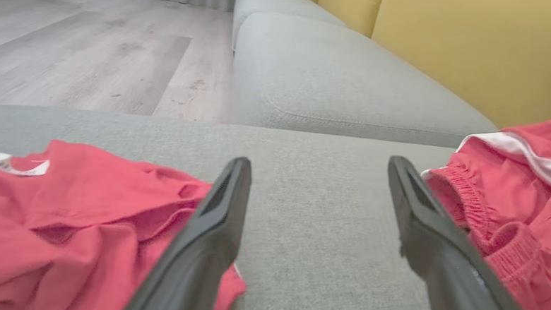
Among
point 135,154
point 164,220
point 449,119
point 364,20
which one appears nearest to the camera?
point 164,220

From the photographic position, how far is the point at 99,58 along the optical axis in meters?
1.618

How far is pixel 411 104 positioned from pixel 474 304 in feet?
2.224

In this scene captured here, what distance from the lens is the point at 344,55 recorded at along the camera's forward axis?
91.9cm

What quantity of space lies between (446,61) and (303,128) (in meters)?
0.672

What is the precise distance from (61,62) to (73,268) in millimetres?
1626

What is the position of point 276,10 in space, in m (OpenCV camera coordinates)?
(0.006, -0.681, 1.610)

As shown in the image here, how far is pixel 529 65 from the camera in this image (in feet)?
2.304

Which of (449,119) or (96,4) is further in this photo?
(96,4)

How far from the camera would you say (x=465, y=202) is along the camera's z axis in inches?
10.40

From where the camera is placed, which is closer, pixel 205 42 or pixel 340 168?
pixel 340 168

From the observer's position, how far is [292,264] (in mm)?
231

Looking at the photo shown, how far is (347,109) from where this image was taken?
625 mm

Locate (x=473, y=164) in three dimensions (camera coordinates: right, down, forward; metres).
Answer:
(0.188, 0.009, 0.308)

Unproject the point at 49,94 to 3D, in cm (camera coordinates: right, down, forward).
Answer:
(-75.2, -20.3, 123.3)

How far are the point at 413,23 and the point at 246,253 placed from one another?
1.254 meters

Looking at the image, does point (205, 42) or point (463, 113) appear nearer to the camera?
point (463, 113)

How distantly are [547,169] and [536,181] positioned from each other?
15mm

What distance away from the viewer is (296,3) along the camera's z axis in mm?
1978

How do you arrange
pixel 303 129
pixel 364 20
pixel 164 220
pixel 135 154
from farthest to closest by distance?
pixel 364 20
pixel 303 129
pixel 135 154
pixel 164 220

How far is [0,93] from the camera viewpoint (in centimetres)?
118.7

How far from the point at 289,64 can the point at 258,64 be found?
0.254ft

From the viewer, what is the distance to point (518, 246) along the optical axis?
19.9 centimetres
